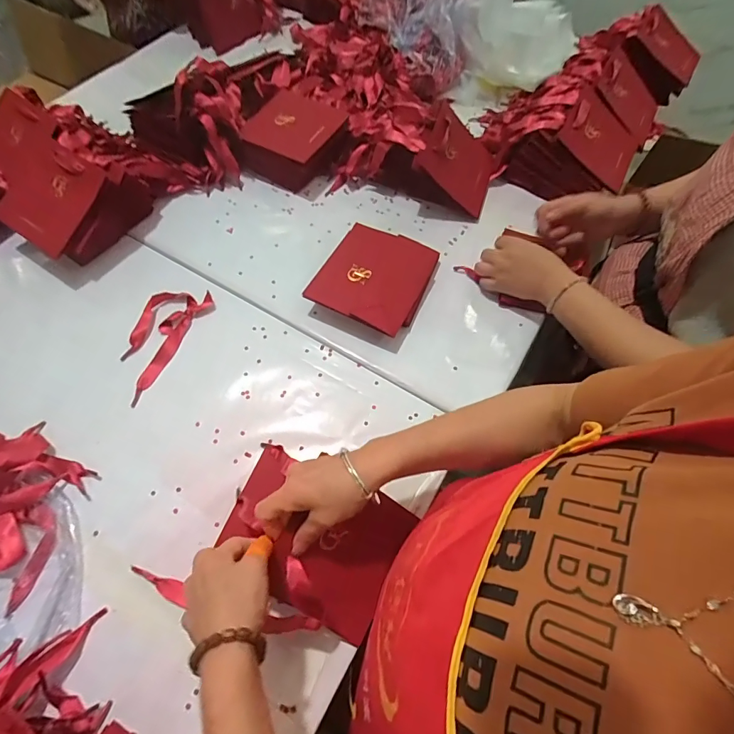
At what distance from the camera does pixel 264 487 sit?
461 millimetres

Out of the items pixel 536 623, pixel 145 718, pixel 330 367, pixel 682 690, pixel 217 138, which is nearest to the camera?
pixel 682 690

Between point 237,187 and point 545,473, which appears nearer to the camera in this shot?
point 545,473

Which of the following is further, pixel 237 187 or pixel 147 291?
pixel 237 187

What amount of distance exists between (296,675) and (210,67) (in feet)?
2.719

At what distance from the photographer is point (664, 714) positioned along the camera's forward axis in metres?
0.136

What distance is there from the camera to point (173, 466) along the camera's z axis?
49.9 centimetres

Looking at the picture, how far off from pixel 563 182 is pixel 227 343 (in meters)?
0.613

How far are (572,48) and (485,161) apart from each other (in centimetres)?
45.0

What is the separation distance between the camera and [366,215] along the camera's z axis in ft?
2.283

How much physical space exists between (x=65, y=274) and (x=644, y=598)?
0.768m

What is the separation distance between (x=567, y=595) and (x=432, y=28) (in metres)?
0.984

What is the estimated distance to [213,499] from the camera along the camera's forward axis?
48.3 cm

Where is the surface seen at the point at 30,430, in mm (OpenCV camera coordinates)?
(-406, 77, 502)

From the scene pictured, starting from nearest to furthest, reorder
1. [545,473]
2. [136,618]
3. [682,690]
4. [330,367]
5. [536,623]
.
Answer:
[682,690] → [536,623] → [545,473] → [136,618] → [330,367]

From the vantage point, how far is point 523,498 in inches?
8.62

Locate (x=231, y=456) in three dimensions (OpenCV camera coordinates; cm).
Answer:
(-16.4, 10.9, 50.5)

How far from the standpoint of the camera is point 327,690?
40.0 cm

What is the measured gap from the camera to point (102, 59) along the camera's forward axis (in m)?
1.115

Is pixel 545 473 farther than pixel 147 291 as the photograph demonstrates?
No

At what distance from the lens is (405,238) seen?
639 millimetres

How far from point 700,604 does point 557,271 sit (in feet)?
1.504

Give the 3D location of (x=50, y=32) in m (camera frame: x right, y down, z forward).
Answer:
(-0.833, -0.882, 1.098)
